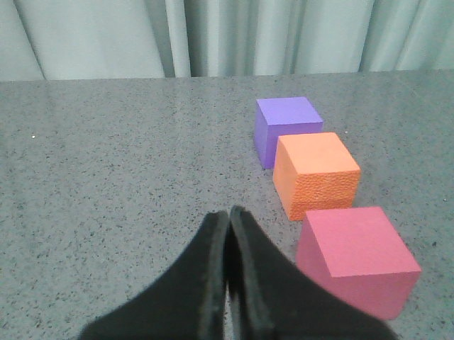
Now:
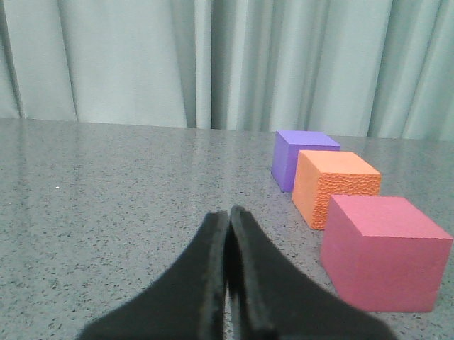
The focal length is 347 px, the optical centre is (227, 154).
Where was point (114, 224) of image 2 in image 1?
[93, 235]
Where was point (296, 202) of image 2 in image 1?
[276, 185]
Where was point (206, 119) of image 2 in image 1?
[184, 66]
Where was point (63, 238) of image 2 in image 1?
[43, 259]
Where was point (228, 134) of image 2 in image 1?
[209, 83]
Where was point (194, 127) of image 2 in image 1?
[172, 75]
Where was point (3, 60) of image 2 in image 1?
out of view
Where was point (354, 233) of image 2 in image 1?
[324, 267]
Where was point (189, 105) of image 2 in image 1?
[164, 51]
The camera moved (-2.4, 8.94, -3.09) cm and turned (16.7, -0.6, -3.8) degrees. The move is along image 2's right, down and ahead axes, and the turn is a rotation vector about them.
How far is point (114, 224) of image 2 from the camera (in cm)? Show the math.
Match in image 1: (93, 235)
Lens distortion: small
Without the rotation = (93, 235) rotated by (-16.7, 0.6, 3.8) degrees = (72, 342)
Shift in y = 342 - 224 = 118 px
Pixels from centre = 342 - 154 = 188 px
Depth = (focal length * move down - pixels from centre * move ahead) / shift = (347 * 8.94 - 188 * (-3.09)) / 118 = (3102.18 - (-580.92)) / 118 = 3683.1 / 118 = 31.2 cm
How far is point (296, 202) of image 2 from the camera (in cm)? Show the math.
Match in image 1: (276, 185)
Lens distortion: small
Without the rotation = (276, 185) rotated by (-16.7, 0.6, 3.8) degrees = (278, 297)
Shift in y = 297 - 202 = 95 px
Pixels from centre = 297 - 154 = 143 px
Depth = (focal length * move down - pixels from centre * move ahead) / shift = (347 * 8.94 - 143 * (-3.09)) / 95 = (3102.18 - (-441.87)) / 95 = 3544.05 / 95 = 37.3 cm
